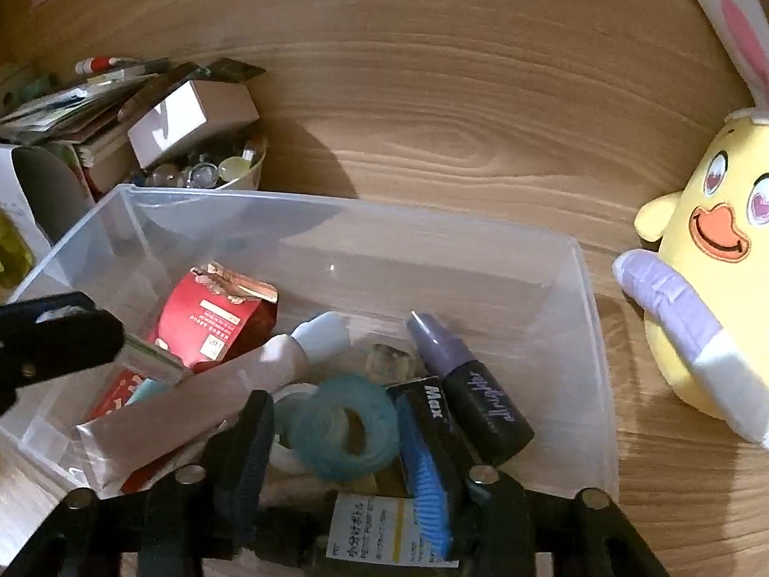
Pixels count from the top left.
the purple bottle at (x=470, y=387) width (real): 2.2 cm
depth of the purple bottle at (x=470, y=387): 15.4 cm
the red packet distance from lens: 18.8 cm
